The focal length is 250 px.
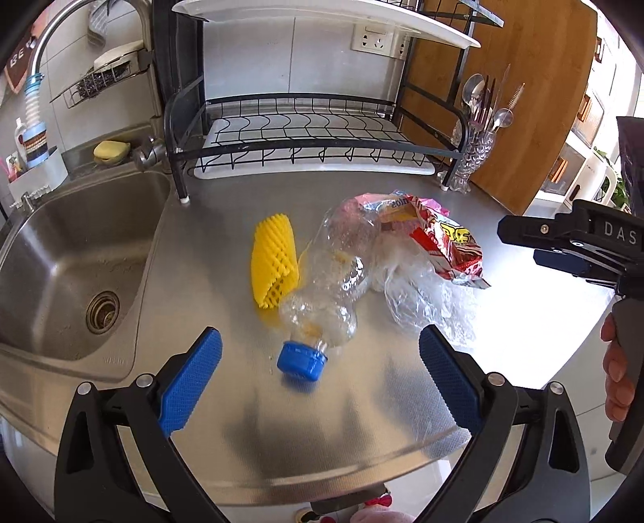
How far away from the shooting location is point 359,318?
21.1 cm

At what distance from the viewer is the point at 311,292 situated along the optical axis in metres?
0.168

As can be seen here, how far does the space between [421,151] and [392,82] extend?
0.279 meters

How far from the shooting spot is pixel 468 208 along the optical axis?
353 mm

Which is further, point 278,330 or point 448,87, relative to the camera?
point 448,87

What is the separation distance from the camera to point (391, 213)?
0.822 ft

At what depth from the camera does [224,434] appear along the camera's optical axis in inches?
5.35

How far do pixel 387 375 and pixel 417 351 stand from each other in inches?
1.44

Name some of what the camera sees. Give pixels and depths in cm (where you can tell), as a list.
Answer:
- black dish rack (306, 137)
- steel counter (330, 427): 15.0 cm
- blue cap (301, 361): 14.3 cm
- sink (77, 258)
- crushed clear bottle (334, 282)
- yellow foam net (274, 262)

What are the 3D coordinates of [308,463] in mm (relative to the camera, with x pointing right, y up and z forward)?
(-10, -143, 130)

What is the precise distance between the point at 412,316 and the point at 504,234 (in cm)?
11.2

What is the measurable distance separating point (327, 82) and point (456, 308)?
47.3 cm

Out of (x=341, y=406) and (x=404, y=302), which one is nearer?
(x=341, y=406)

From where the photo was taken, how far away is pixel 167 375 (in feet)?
0.220

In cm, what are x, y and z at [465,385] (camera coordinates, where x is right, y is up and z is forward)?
(4.8, -4.2, 6.5)

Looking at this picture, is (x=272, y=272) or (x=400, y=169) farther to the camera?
(x=400, y=169)

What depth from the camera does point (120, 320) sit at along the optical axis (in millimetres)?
386

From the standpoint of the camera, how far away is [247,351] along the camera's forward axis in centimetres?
18.1
